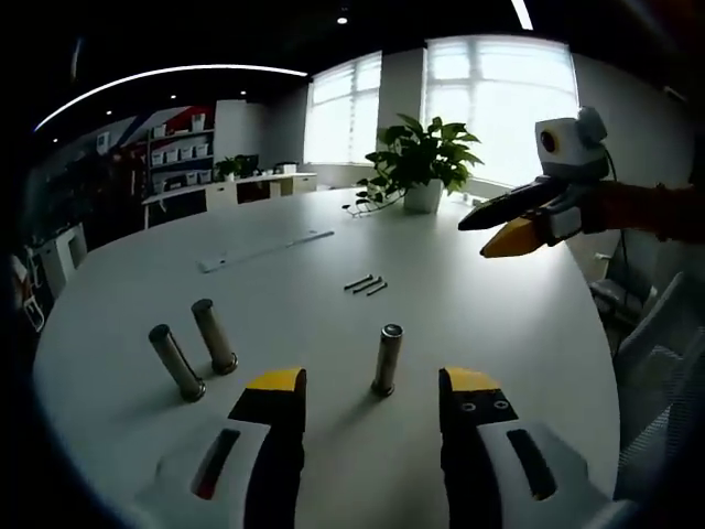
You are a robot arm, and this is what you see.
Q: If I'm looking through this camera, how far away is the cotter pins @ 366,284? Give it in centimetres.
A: 31.9 centimetres
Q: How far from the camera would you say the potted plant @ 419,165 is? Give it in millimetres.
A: 704 millimetres
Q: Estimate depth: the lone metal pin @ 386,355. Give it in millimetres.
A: 144 millimetres
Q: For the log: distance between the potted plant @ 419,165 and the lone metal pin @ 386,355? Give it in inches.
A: 27.7 inches
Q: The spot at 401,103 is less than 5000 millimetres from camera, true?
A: Yes
